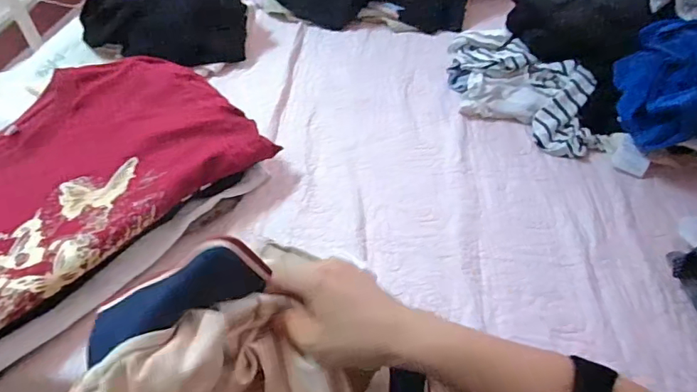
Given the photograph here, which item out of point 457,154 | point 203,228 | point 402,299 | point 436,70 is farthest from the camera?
point 436,70

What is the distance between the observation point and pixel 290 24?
894 mm

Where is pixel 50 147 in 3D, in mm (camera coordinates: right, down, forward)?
(-335, -56, 560)

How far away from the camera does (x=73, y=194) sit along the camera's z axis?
0.53 m

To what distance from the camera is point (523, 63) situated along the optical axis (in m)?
0.69

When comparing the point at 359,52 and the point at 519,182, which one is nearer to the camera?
the point at 519,182

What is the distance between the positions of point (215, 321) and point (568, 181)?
479 mm

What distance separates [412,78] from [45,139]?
50.4cm

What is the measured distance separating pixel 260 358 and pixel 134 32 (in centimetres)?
56.9

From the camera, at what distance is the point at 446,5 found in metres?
0.87

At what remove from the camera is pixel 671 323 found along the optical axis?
46.9 centimetres

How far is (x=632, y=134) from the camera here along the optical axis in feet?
1.97

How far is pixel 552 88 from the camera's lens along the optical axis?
67.4cm

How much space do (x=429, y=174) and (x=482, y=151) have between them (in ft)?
0.31

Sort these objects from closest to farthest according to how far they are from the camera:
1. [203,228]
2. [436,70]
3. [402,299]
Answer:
1. [402,299]
2. [203,228]
3. [436,70]

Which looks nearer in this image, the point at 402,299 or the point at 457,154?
the point at 402,299

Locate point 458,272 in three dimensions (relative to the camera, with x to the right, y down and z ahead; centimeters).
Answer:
(11.5, 7.8, 51.1)

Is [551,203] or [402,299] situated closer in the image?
[402,299]

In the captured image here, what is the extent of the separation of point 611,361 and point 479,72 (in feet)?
1.38

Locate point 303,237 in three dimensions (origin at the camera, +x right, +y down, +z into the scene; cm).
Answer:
(-4.9, 4.5, 54.5)

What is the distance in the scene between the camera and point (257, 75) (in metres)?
0.77

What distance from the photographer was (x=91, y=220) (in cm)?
49.3

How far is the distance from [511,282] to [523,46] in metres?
0.39
